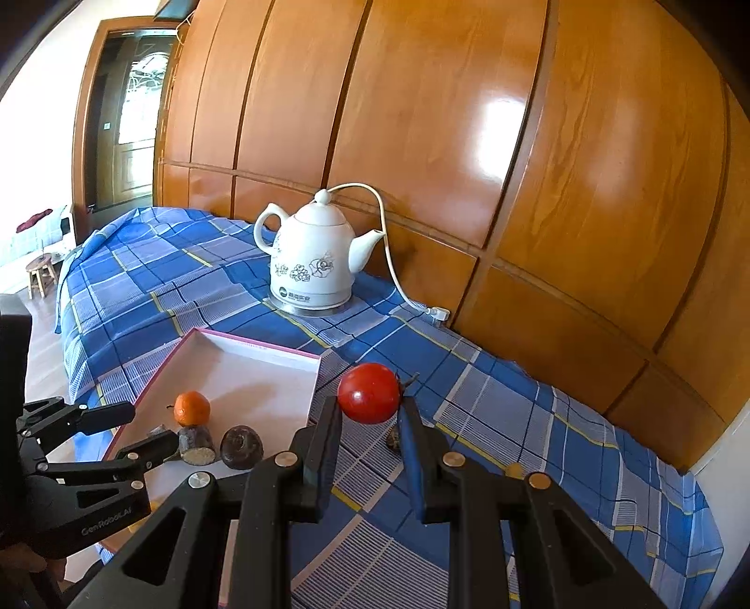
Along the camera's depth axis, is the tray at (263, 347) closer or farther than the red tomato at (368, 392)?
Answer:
farther
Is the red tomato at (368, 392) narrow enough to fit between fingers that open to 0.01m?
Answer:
no
